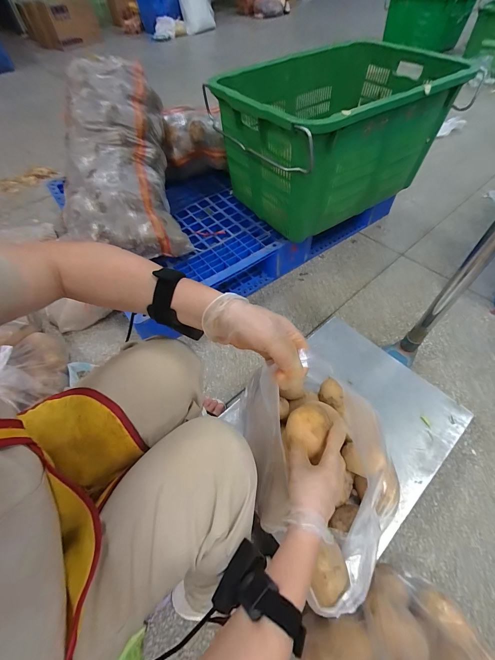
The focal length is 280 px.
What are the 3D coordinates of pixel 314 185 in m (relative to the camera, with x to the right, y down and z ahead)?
(0.190, -0.410, 0.798)

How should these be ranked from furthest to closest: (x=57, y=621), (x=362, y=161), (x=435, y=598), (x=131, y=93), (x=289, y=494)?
(x=131, y=93) → (x=362, y=161) → (x=435, y=598) → (x=289, y=494) → (x=57, y=621)

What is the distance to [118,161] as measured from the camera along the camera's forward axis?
0.83m

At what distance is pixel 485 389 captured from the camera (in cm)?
77.7

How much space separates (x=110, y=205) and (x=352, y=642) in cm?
105.0

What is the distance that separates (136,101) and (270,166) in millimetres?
520

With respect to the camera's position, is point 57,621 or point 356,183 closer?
point 57,621

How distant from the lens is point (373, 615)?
17.52 inches

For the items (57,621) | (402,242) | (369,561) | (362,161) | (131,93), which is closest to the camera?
(57,621)

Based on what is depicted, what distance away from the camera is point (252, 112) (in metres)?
0.78

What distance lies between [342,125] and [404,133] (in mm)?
274

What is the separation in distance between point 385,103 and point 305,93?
0.51 m

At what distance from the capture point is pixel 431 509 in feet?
2.08

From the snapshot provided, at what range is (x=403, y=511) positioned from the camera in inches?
21.07

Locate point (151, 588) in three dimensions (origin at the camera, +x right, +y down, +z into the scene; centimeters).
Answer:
(-9.6, 25.8, 28.0)

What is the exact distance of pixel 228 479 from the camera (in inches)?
11.40

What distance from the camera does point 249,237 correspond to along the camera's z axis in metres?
0.99

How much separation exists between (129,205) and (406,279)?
95.1cm

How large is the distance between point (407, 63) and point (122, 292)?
1216 mm

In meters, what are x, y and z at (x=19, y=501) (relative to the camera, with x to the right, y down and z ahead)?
(-0.174, 0.131, 0.214)

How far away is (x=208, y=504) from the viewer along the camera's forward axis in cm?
28.5

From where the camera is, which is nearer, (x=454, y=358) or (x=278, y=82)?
(x=454, y=358)

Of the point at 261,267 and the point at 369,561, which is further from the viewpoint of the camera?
the point at 261,267
